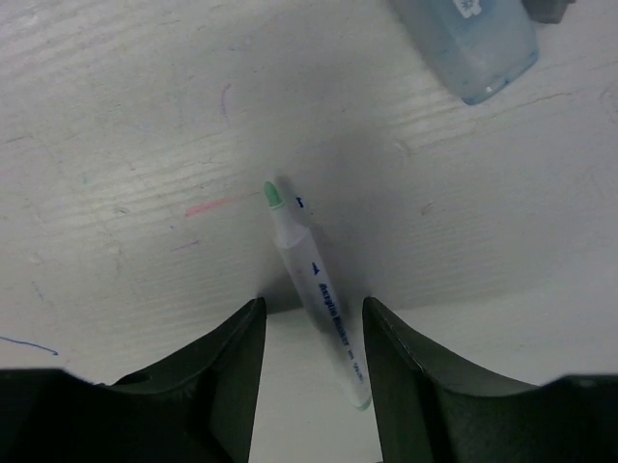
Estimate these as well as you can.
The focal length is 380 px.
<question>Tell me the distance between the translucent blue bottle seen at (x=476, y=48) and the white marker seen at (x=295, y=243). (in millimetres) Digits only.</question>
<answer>80</answer>
